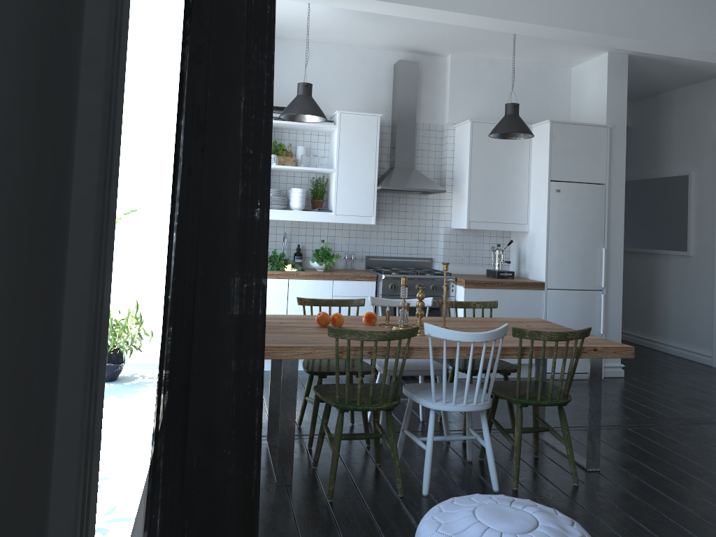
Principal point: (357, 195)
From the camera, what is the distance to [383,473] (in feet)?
10.7

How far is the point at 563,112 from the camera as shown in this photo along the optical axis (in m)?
6.51

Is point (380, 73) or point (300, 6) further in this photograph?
point (380, 73)

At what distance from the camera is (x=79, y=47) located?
0.63m

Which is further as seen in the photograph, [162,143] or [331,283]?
[331,283]

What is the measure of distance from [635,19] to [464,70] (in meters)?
2.15

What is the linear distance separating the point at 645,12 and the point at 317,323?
3.12 m

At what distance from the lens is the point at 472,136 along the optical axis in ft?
19.2

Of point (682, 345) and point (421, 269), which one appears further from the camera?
point (682, 345)

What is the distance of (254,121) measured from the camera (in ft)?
1.28

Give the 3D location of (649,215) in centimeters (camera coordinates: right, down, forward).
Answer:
(359, 25, 758)

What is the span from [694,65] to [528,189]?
7.21 feet

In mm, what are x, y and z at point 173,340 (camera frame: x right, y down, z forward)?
(-79, 62, 263)

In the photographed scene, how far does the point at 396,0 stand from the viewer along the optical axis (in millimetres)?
3918

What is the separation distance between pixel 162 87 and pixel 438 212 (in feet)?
14.2

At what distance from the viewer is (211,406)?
34 cm

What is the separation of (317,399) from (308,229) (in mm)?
2520

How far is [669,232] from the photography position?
7.23 metres

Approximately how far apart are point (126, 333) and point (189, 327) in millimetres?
1900

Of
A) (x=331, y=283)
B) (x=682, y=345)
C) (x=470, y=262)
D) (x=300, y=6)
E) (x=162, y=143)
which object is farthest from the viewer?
(x=682, y=345)

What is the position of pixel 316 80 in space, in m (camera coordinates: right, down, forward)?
(-0.41, -1.13, 6.07)

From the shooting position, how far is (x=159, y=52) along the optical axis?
2284 millimetres

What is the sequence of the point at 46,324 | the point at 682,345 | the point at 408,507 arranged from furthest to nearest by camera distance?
the point at 682,345 → the point at 408,507 → the point at 46,324
